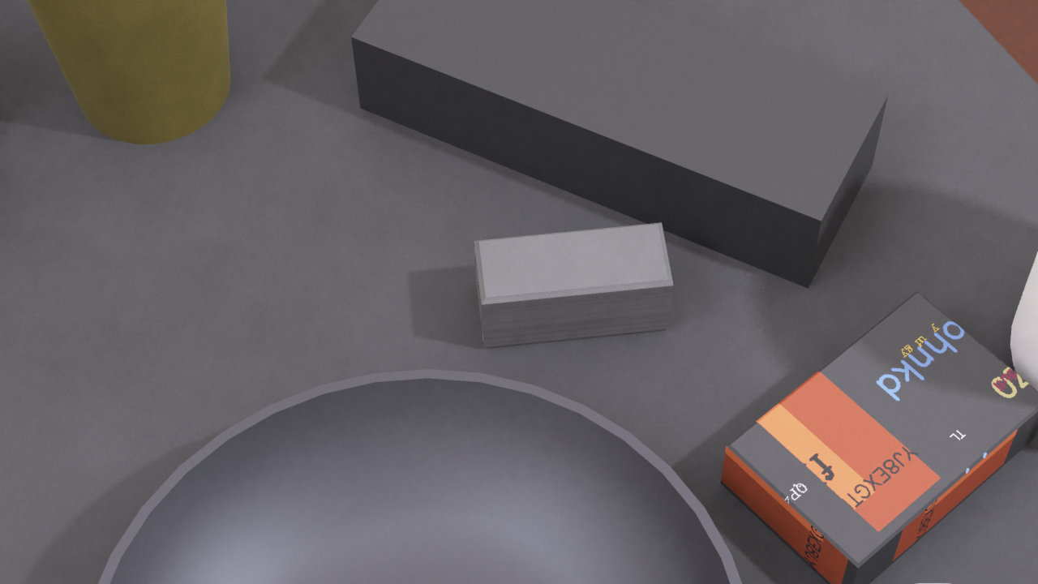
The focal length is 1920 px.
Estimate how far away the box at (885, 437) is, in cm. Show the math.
Actual size: about 8.1 cm
Edges: (775, 534), (986, 349)
Size in the image = sqrt((986 - 775)^2 + (534 - 349)^2) = 281 px
Distance = focal length * actual size / size in the image = 1920 * 8.1 / 281 = 55.3 cm
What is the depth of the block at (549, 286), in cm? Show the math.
Actual size: about 5.7 cm
Edges: (478, 294), (671, 275)
Size in the image = sqrt((671 - 478)^2 + (294 - 275)^2) = 194 px
Distance = focal length * actual size / size in the image = 1920 * 5.7 / 194 = 56.4 cm
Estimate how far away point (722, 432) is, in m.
0.565
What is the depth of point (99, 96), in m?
0.608
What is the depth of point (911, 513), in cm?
52.3
